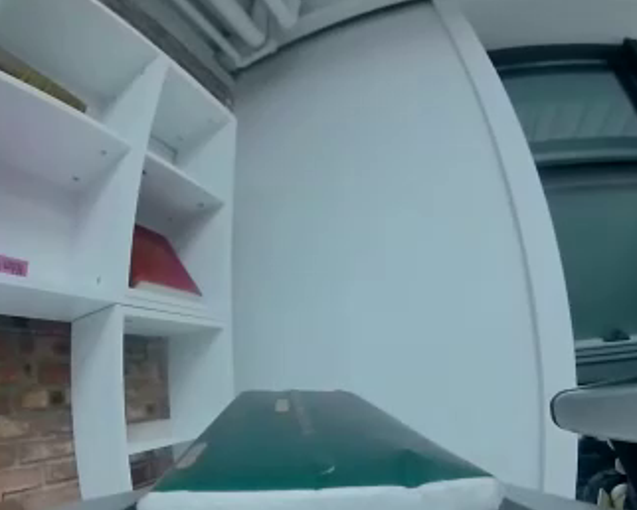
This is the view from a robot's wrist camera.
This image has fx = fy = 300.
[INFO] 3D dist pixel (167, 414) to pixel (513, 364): 1032 mm.
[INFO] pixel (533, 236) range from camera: 770 mm.
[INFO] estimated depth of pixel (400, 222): 968 mm.
